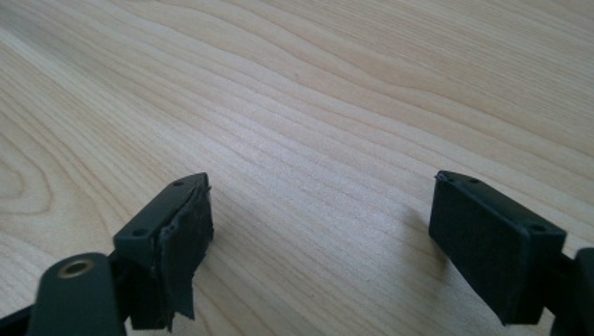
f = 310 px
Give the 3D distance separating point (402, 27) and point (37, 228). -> 18.5 cm
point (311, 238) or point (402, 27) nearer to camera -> point (311, 238)
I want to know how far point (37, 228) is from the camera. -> 10.9 cm
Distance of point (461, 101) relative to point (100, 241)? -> 15.7 cm
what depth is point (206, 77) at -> 14.3 cm
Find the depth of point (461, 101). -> 13.6 cm
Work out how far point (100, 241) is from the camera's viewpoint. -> 10.7 cm
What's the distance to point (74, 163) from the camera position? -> 12.1 cm
